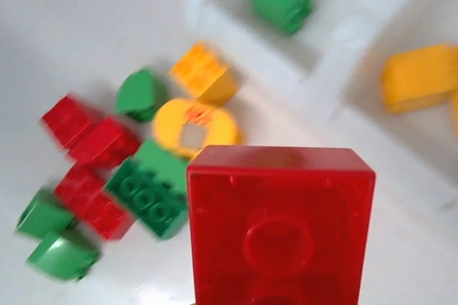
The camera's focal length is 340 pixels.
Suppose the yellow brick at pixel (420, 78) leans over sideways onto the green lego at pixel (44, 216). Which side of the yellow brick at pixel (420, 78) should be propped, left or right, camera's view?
left
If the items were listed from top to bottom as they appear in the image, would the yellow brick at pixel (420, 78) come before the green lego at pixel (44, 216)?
yes
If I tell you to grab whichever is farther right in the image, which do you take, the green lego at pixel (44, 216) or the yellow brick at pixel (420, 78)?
the yellow brick
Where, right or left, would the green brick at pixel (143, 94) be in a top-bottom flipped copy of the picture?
left
